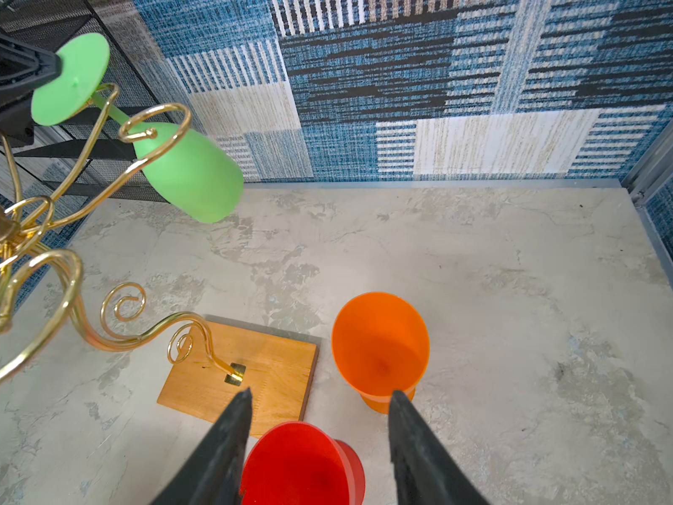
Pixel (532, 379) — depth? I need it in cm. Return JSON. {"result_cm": 36.0}
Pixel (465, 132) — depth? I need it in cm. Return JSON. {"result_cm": 49.7}
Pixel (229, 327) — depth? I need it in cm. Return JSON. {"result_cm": 43.5}
